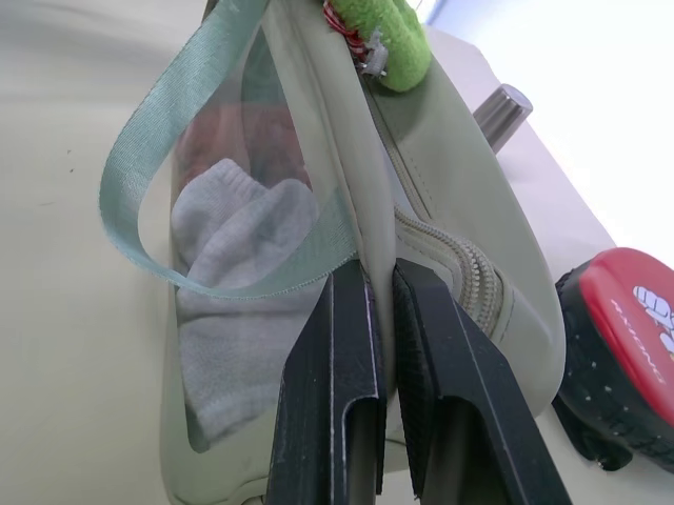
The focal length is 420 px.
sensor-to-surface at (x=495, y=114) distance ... 0.454 m
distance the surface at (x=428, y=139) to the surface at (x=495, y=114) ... 0.359 m
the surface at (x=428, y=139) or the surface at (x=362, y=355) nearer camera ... The surface at (x=362, y=355)
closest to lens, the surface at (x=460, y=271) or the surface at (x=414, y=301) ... The surface at (x=414, y=301)
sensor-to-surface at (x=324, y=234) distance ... 0.104 m
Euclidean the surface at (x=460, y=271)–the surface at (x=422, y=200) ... 0.042 m
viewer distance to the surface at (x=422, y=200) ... 0.136 m
